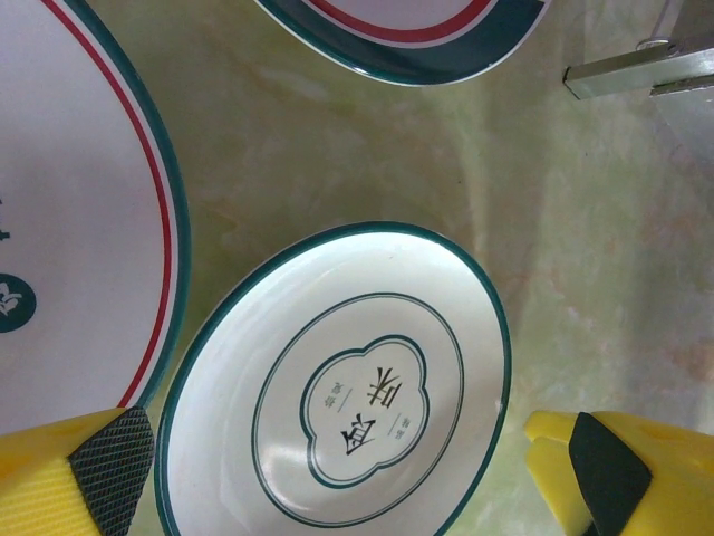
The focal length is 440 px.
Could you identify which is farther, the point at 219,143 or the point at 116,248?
the point at 219,143

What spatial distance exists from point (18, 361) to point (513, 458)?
0.276 m

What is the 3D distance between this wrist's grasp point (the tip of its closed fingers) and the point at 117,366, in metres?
0.093

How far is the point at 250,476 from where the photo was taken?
185 millimetres

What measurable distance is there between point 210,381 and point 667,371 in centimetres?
40.0

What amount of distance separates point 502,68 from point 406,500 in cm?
23.4

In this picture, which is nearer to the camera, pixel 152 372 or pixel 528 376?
pixel 152 372

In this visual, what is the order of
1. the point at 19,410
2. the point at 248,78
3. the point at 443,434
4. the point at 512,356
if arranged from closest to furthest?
the point at 19,410 < the point at 248,78 < the point at 443,434 < the point at 512,356

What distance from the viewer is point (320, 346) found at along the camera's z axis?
194 mm

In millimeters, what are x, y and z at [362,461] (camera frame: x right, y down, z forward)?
(2, 96, 215)

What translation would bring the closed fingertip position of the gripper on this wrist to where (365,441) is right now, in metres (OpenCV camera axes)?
(0.003, 0.056, 0.120)

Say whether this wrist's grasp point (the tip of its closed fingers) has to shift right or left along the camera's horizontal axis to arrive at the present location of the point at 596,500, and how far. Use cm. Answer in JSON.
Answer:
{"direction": "right", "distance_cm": 4.6}

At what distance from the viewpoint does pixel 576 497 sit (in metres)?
0.174

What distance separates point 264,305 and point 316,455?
81 millimetres

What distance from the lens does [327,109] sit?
183 mm

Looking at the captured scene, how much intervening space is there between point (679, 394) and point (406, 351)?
341mm

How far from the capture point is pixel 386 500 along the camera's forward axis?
8.92 inches

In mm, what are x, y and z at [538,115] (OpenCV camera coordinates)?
(104, -87, 249)

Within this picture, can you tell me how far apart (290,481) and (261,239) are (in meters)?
0.110

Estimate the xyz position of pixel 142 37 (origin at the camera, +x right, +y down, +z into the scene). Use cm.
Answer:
(-7.2, -7.7, 14.6)

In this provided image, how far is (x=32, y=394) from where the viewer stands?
5.39 inches

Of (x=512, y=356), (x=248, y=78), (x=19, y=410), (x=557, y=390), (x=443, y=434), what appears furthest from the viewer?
(x=557, y=390)

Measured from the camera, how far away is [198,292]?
16.7cm

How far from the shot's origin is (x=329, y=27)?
6.29 inches

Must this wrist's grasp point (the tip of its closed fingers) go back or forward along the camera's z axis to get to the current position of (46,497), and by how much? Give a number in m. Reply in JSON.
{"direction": "back", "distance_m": 0.031}

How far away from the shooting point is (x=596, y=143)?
0.281m

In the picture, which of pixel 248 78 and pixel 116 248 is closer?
pixel 116 248
